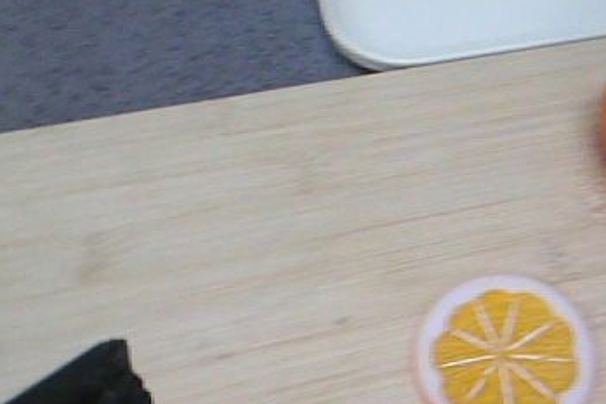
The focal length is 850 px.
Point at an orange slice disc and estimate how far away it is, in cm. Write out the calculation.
Position in the image: (506, 361)
Endpoints: (417, 361), (594, 361)
Apparent span = 594 - 417 = 177 px
Real span ≈ 5.6 cm
Distance from the camera = focal length * real span / apparent span = 850 * 5.6 / 177 = 26.9 cm
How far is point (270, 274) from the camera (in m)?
0.285
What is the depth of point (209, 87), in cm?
35.2
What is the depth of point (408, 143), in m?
0.320
